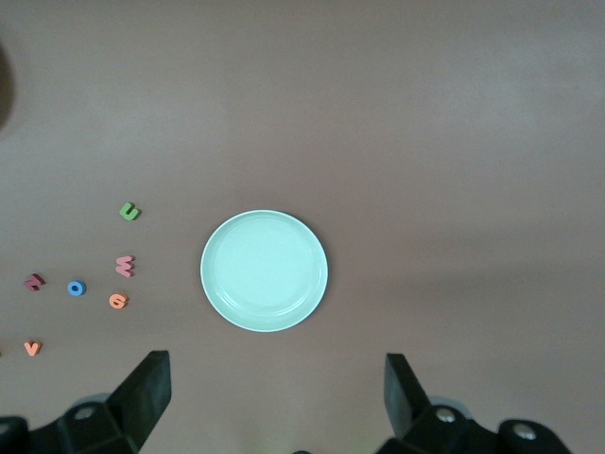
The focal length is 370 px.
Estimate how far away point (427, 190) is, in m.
0.57
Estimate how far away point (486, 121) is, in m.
0.55
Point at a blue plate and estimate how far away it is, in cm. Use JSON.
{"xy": [263, 269], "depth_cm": 59.3}
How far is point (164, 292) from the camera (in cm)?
60.8
